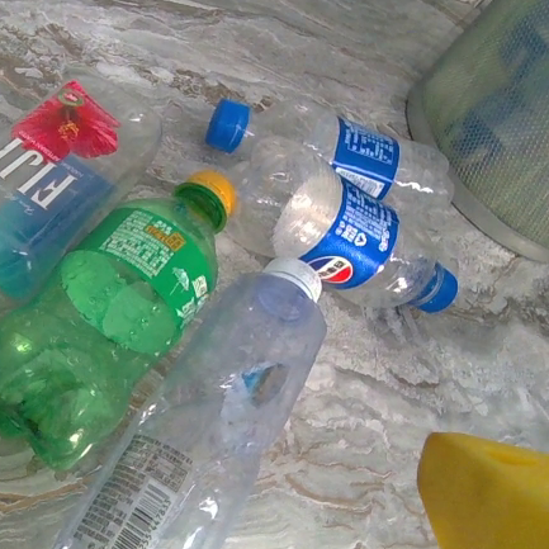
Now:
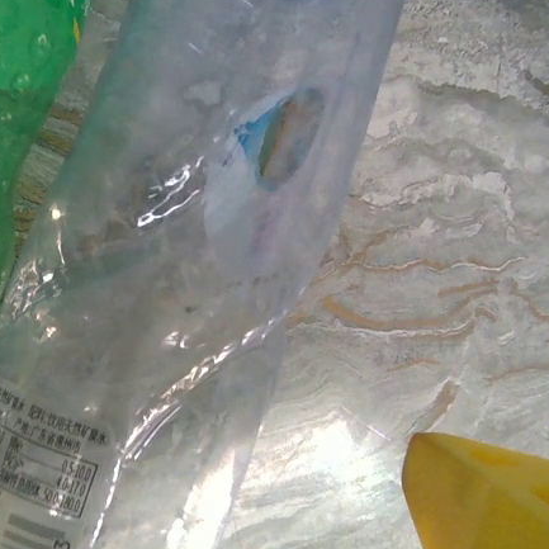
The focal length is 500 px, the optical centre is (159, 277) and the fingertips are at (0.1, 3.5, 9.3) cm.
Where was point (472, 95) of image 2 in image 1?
[362, 377]
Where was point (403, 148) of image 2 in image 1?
[327, 398]
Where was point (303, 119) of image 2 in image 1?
[277, 374]
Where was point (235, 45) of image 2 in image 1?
[258, 335]
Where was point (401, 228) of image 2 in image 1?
[327, 442]
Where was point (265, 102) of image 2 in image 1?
[263, 365]
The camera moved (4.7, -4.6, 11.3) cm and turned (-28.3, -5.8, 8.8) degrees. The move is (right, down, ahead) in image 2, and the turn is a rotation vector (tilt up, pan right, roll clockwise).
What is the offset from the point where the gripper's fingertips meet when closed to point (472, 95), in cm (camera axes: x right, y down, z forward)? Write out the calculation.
In image 1: (362, 377)
Lens distortion: small
Without the rotation = (362, 377) rotated by (28.3, 5.8, -8.8) degrees = (429, 83)
Parallax in x = 429 − 472 = -43 px
Pixels from centre = 429 − 159 = 270 px
Depth = (focal length × move right − pixels from centre × move ahead) / parallax = (500 × 4.7 − 270 × 11.3) / (-43) = (2350 − 3051) / (-43) = -701 / (-43) = 16.3 cm
Right of the camera ≈ 10.4 cm
Down from the camera ≈ -6.0 cm
From the fingertips = (right, down, depth) − fingertips = (10.4, -6.0, 16.3) − (0.1, 3.5, 9.3) = (10.3, -9.5, 7.0) cm
Between the fingers? no
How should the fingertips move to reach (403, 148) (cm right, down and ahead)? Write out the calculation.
In image 1: (327, 398)
Lens distortion: small, but the point shifts too little to triangulate reliably
Depth ≈ 14.8 cm
Right of the camera = (x − centre x) × depth / focal length = (403 − 159) × 14.8 / 500 = 7.2 cm
Down from the camera = (y − centre y) × depth / focal length = (148 − 277) × 14.8 / 500 = -3.8 cm
From the fingertips = (right, down, depth) − fingertips = (7.2, -3.8, 14.8) − (0.1, 3.5, 9.3) = (7.1, -7.3, 5.5) cm
Between the fingers? no
